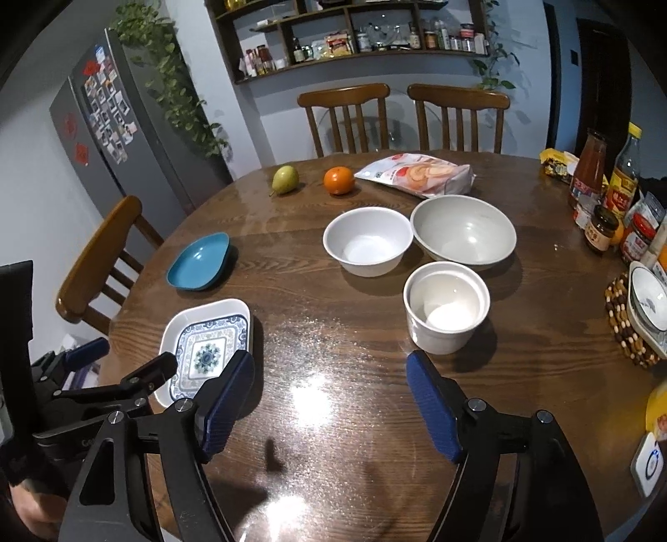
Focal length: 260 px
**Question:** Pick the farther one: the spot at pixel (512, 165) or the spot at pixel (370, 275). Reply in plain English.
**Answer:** Of the spot at pixel (512, 165) and the spot at pixel (370, 275), the camera is farther from the spot at pixel (512, 165).

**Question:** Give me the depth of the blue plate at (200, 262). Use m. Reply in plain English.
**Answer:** The image puts the blue plate at (200, 262) at a depth of 0.43m.

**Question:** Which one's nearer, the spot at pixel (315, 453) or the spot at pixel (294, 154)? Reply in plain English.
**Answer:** Of the spot at pixel (315, 453) and the spot at pixel (294, 154), the shallower in depth is the spot at pixel (315, 453).

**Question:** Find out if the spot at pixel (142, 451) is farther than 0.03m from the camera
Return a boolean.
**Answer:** True

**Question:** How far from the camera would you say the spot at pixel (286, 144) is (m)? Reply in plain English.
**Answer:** The spot at pixel (286, 144) sits 1.36m from the camera.

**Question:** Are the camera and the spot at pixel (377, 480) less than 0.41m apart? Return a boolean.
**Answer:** True

